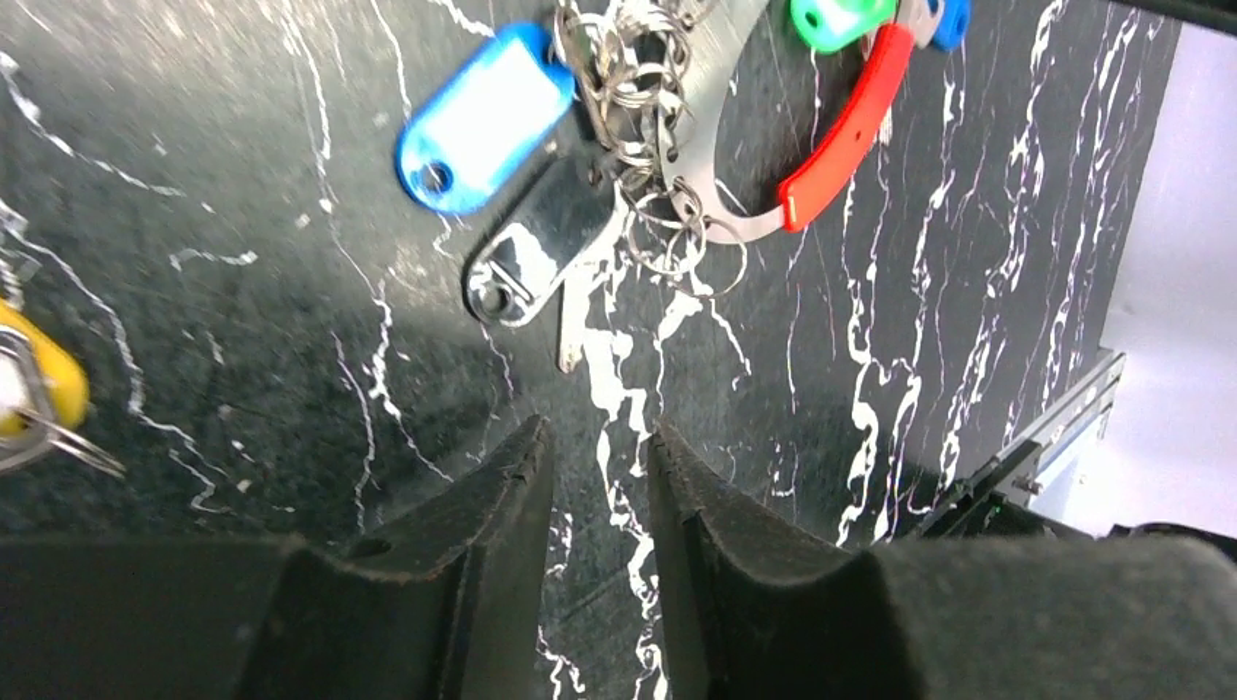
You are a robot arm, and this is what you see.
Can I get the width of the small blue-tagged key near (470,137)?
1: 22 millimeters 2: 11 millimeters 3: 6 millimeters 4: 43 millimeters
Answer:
1
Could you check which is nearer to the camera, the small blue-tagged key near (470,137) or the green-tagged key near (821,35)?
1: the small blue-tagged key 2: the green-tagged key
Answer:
1
